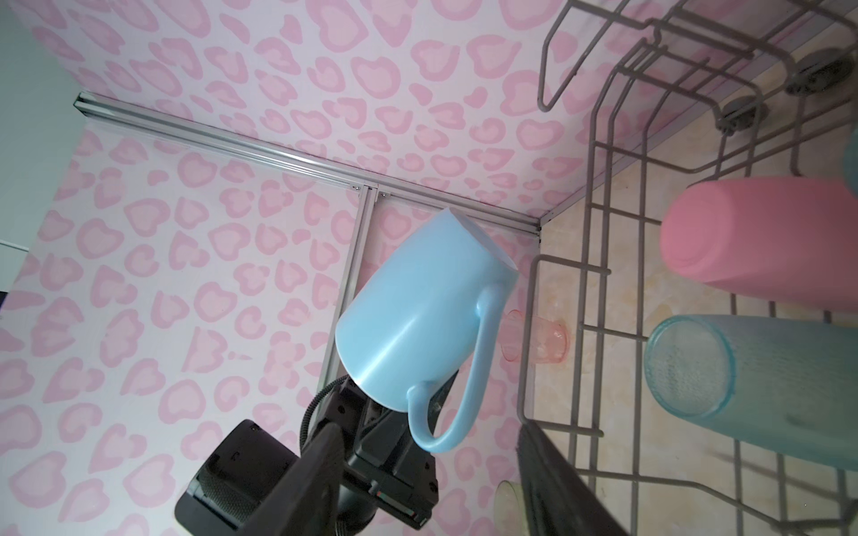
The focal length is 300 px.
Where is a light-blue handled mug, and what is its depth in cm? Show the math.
Pixel: (424, 313)
Edges: (376, 400), (510, 259)
Size in the image = sqrt((510 - 376)**2 + (400 - 259)**2) = 195 px
Physical size ~ 10.7 cm
Depth = focal length * physical size / size in the image = 300 * 10.7 / 195 = 16.5 cm
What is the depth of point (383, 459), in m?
0.20
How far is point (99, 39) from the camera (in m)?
0.47
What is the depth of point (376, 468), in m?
0.20
